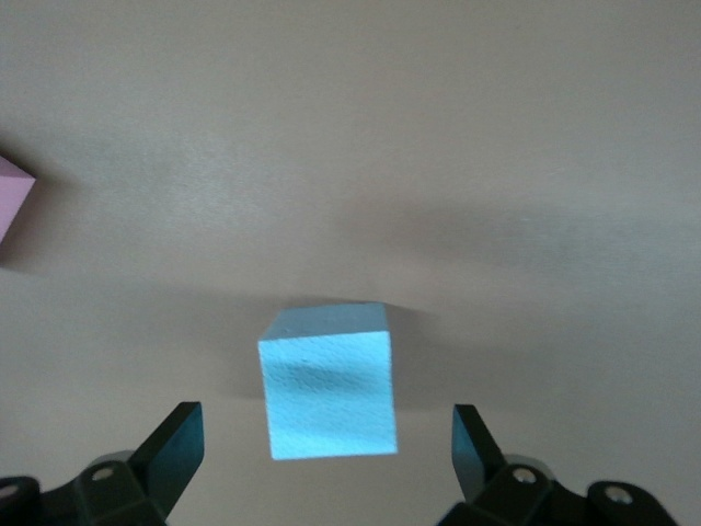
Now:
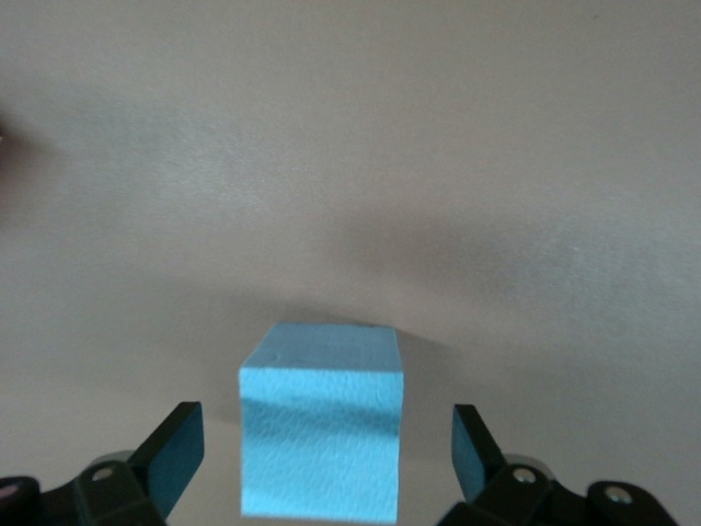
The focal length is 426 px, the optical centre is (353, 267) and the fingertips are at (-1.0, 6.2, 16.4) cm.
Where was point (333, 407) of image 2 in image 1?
[335, 364]
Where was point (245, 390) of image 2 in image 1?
[264, 358]
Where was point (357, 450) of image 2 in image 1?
[359, 397]
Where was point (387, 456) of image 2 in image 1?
[383, 399]
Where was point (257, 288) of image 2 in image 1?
[264, 282]
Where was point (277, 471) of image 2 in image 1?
[297, 421]
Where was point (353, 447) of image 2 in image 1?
[355, 395]
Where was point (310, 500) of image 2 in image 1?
[325, 441]
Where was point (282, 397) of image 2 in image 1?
[293, 360]
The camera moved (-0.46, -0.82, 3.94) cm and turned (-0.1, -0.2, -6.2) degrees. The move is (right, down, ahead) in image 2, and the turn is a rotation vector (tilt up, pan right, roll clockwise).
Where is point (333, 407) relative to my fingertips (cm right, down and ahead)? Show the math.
In image 1: (335, 364)
Lens distortion: small
Without the rotation = (335, 364) rotated by (0.1, 0.2, 6.2) degrees = (326, 361)
Parallax in y = 361 - 407 = -46 px
Pixels from centre = 361 - 267 = 94 px
Depth = (focal length × move down - pixels from centre × move ahead) / parallax = (426 × (-0.82) - 94 × 3.94) / (-46) = (-349.32 - 370.36) / (-46) = -719.68 / (-46) = 15.6 cm
Right of the camera = (x - centre x) × depth / focal length = (333 - 353) × 15.6 / 426 = -0.7 cm
Down from the camera = (y - centre y) × depth / focal length = (407 - 267) × 15.6 / 426 = 5.1 cm
From the fingertips = (right, down, depth) - fingertips = (-0.7, 5.1, 15.6) - (-1.0, 6.2, 16.4) = (0.3, -1.1, -0.8) cm
Between the fingers? maybe
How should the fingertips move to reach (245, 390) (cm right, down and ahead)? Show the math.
In image 1: (264, 358)
Lens distortion: small
Without the rotation = (264, 358) rotated by (0.1, 0.2, 6.2) degrees = (256, 347)
Parallax in y = 347 - 390 = -43 px
Pixels from centre = 347 - 267 = 80 px
Depth = (focal length × move down - pixels from centre × move ahead) / parallax = (426 × (-0.82) - 80 × 3.94) / (-43) = (-349.32 - 315.2) / (-43) = -664.52 / (-43) = 15.5 cm
Right of the camera = (x - centre x) × depth / focal length = (245 - 353) × 15.5 / 426 = -3.9 cm
Down from the camera = (y - centre y) × depth / focal length = (390 - 267) × 15.5 / 426 = 4.5 cm
From the fingertips = (right, down, depth) - fingertips = (-3.9, 4.5, 15.5) - (-1.0, 6.2, 16.4) = (-2.9, -1.7, -0.9) cm
Between the fingers? no
